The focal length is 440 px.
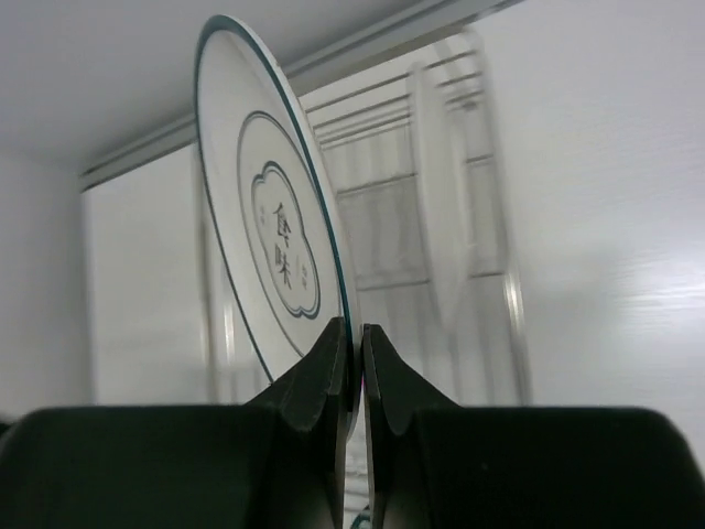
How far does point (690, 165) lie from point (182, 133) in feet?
2.02

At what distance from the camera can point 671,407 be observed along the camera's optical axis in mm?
341

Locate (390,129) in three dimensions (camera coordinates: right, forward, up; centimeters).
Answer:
(3.3, 47.3, 15.3)

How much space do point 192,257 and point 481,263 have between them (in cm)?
40.7

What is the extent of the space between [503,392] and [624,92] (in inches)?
11.22

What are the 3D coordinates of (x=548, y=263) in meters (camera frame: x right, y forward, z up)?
(0.169, 0.390, 0.005)

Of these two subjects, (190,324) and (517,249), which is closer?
(517,249)

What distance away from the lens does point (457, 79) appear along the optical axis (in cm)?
43.7

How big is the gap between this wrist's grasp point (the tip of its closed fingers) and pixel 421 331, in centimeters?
30.5

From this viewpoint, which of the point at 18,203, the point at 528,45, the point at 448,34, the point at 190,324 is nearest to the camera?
the point at 528,45

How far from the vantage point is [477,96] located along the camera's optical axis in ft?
1.41

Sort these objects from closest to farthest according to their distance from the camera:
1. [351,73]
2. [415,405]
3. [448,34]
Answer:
[415,405], [448,34], [351,73]

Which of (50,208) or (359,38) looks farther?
(50,208)

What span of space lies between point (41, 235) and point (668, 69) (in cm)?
97.0

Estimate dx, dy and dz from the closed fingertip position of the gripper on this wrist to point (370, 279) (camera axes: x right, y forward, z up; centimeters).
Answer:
(1.4, 32.6, 1.1)

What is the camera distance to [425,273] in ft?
1.46

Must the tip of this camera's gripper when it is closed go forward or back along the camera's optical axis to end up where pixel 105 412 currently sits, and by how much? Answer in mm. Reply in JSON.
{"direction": "back", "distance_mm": 116}

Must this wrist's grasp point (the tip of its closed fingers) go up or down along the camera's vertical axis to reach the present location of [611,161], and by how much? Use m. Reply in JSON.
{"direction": "up", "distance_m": 0.115}

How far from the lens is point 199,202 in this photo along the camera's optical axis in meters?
0.61

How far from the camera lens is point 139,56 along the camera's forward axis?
50.7 centimetres

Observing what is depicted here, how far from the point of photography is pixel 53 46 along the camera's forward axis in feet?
1.56

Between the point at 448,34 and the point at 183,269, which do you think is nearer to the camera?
the point at 448,34

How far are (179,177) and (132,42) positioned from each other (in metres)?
0.20

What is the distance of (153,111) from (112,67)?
0.353 ft

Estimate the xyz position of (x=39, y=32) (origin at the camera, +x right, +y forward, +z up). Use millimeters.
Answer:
(-339, 453, 250)

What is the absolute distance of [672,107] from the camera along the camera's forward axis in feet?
1.15

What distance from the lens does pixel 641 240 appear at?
1.168 feet
